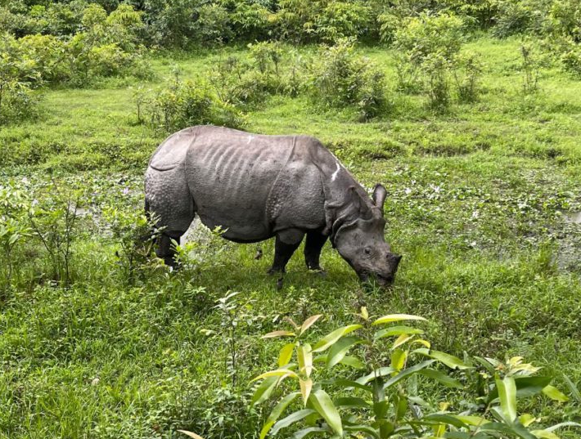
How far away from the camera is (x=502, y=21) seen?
62.4ft

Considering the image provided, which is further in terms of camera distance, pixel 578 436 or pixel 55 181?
pixel 55 181

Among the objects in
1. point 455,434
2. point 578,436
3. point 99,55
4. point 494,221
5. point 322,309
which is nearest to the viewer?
point 455,434

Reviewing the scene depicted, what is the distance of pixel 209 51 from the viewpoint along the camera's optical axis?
1942 cm

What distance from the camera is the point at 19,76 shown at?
13039 millimetres

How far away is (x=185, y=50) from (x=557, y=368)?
56.1ft

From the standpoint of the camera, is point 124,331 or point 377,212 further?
point 377,212

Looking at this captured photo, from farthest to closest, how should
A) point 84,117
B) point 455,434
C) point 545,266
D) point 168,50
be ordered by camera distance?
point 168,50 > point 84,117 > point 545,266 > point 455,434

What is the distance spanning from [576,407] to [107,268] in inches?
160

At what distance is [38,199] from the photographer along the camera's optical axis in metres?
7.08

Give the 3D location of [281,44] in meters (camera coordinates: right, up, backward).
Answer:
(-0.29, 5.28, -18.51)

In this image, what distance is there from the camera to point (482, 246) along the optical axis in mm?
7120

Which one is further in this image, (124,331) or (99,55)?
(99,55)

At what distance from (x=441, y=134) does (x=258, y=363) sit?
796 centimetres

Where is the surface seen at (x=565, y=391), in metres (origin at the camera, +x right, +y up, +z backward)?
(1.93, -1.20, -4.38)

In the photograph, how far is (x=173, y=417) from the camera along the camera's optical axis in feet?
12.2

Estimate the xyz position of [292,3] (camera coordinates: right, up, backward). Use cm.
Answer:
(7, 713, -2023)

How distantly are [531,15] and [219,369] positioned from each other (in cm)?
1745

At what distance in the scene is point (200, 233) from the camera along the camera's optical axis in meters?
7.50

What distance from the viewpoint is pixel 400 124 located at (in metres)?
12.1

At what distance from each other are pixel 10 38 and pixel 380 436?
1584 cm

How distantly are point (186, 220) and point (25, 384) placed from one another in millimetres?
2410

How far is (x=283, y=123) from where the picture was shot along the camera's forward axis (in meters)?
12.3
